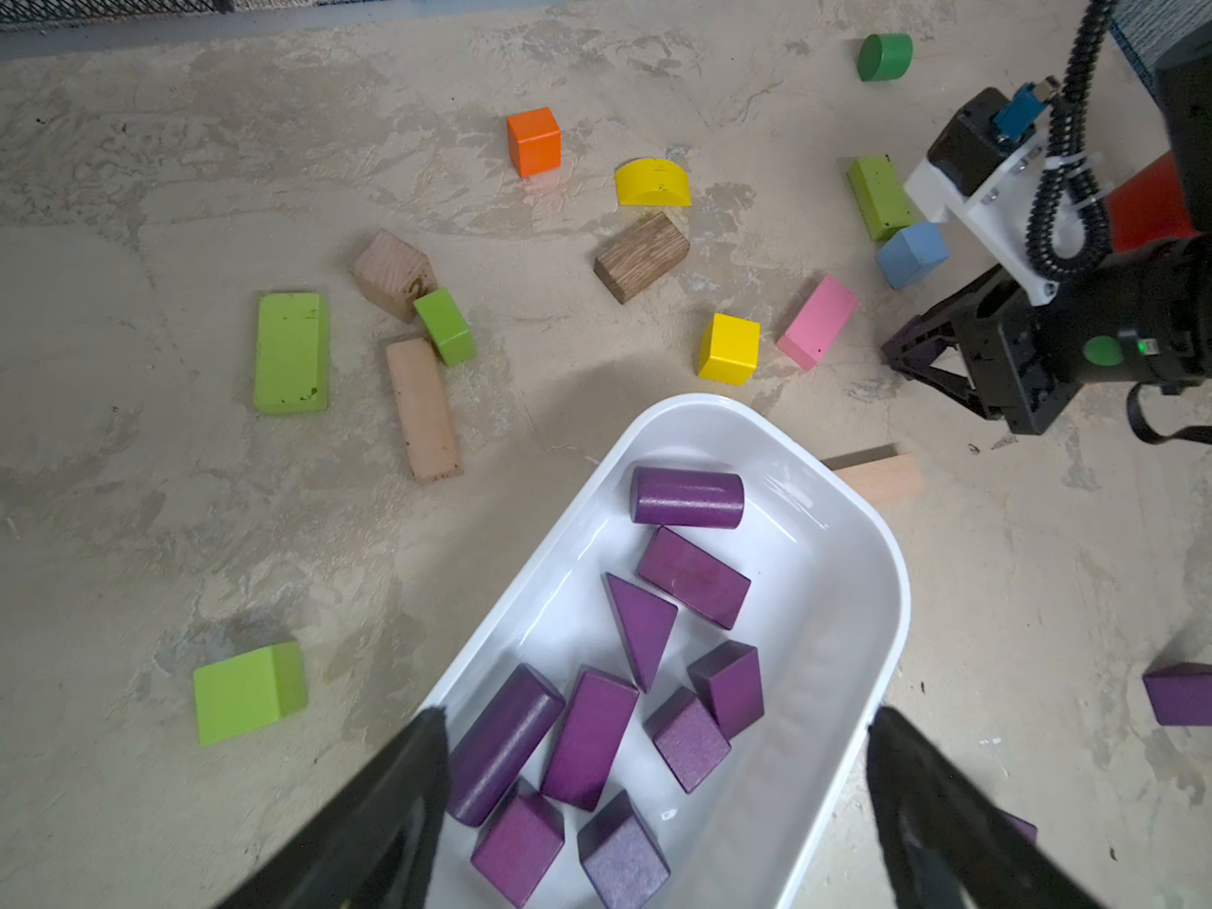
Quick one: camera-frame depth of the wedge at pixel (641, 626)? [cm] The depth is 25.0 centimetres.
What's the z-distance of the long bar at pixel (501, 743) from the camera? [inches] Looks like 8.9 inches.
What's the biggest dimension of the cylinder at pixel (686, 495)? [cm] Somewhere around 6.1 centimetres.
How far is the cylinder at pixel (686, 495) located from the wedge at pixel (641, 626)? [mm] 66 millimetres or so.
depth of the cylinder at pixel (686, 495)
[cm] It's about 27.0 centimetres away.
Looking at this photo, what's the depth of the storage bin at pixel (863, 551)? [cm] Maybe 26.3 centimetres.
